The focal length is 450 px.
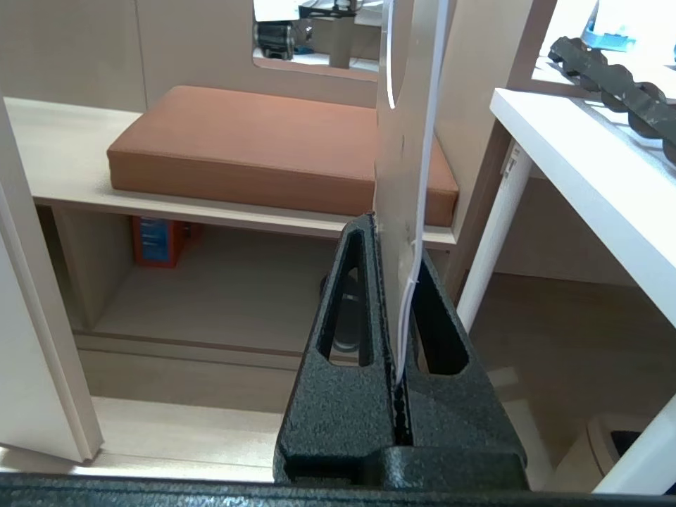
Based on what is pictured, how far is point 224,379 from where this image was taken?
3.599 feet

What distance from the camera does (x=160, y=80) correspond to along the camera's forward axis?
1.220 meters

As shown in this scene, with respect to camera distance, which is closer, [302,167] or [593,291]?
[302,167]

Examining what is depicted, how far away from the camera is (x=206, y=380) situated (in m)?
1.086

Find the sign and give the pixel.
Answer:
(402, 162)

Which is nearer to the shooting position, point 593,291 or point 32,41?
point 32,41

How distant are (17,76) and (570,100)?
1.338m

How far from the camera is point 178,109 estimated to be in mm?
1064

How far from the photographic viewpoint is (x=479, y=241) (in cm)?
84.5

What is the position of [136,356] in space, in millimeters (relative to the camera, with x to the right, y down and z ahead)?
(-492, 252, 1105)

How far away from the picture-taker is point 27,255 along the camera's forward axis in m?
0.617

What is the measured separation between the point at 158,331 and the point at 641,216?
3.416 feet

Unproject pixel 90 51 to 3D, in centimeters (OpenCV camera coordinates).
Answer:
(-64.5, -52.5, 117.5)

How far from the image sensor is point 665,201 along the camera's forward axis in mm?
432

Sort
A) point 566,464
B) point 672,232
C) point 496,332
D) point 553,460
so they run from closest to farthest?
point 672,232, point 566,464, point 553,460, point 496,332

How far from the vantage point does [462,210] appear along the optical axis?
898 millimetres

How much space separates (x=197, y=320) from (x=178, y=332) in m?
0.058

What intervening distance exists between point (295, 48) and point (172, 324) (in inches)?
30.91
